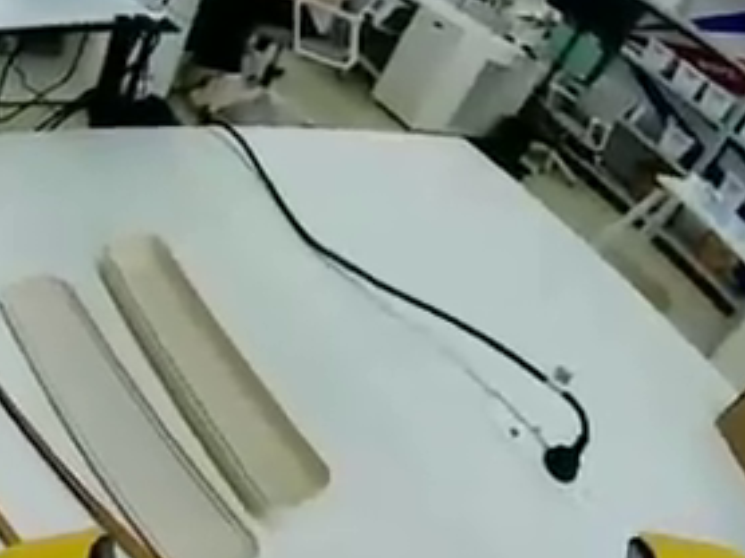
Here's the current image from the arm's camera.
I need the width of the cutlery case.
5 cm
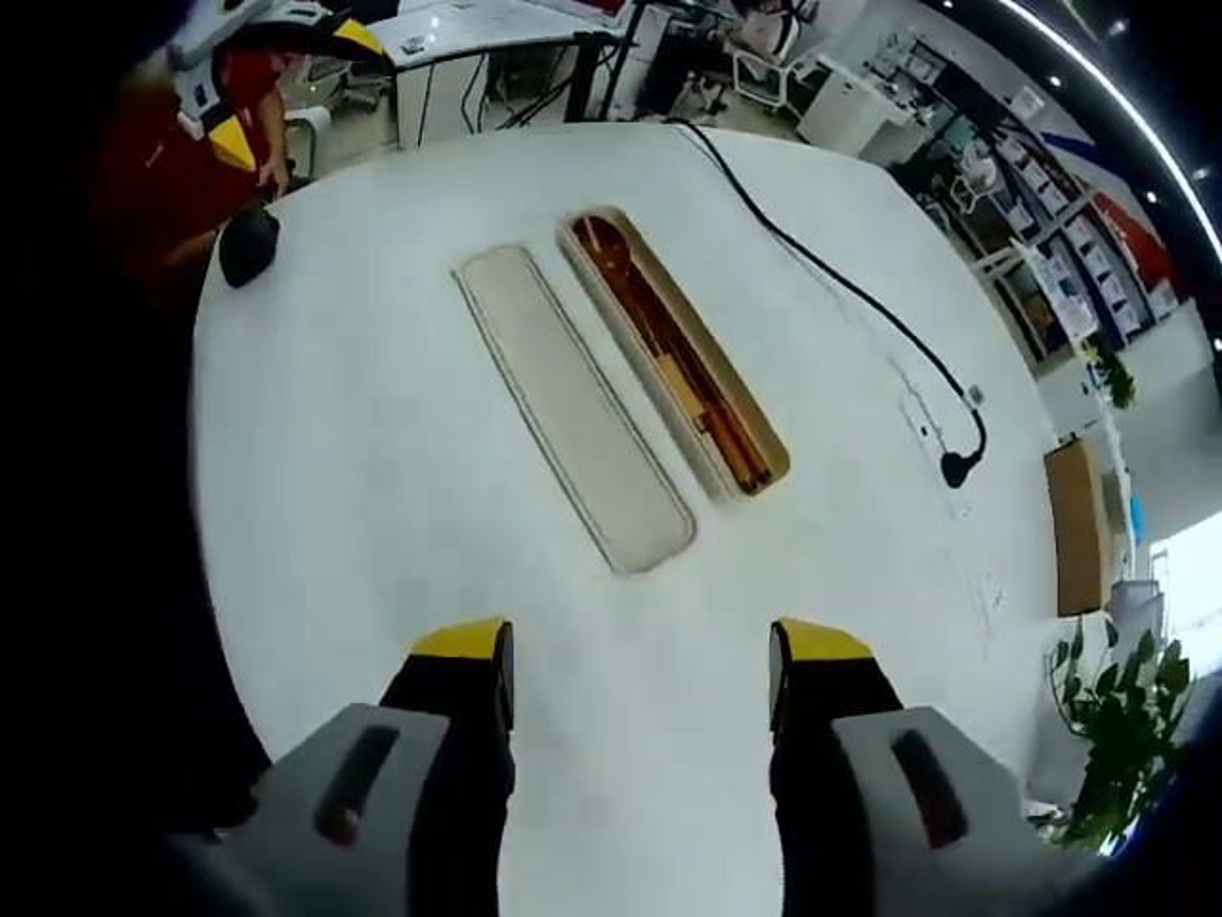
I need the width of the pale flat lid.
6 cm
